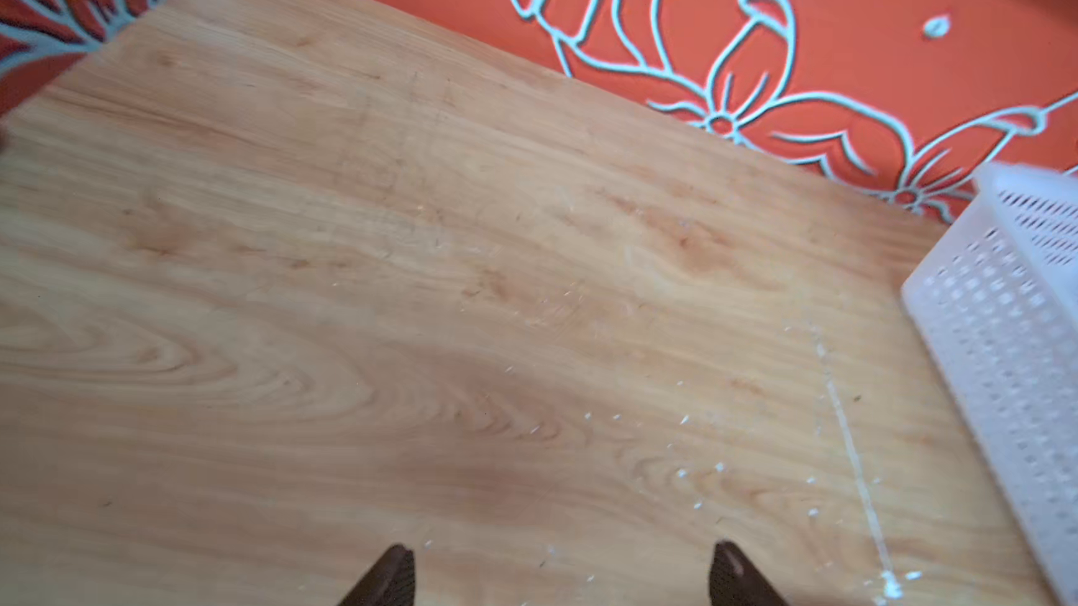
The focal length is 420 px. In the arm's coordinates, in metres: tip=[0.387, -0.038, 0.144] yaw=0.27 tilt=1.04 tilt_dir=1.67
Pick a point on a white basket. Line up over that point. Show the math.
White basket: pixel (1029, 289)
Going straight down, the gripper lands at: (488, 583)
Offset right in the picture ≈ 0.323 m
Offset up in the picture ≈ 0.154 m
Picture right, in the arm's axes = (cos(yaw), sin(yaw)) = (cos(0.27), sin(0.27)) = (0.964, 0.267)
Picture up, in the arm's axes = (-sin(yaw), cos(yaw)) = (-0.267, 0.964)
Move = offset right * picture right + offset up * picture up = 0.323 * (0.964, 0.267) + 0.154 * (-0.267, 0.964) = (0.270, 0.235) m
Goal = tip + move = (0.387, -0.038) + (0.270, 0.235) = (0.657, 0.197) m
Distance to move = sqrt(0.270^2 + 0.235^2) = 0.358 m
Lined up to begin with (within 0.02 m)? 0.358 >= 0.02, so no
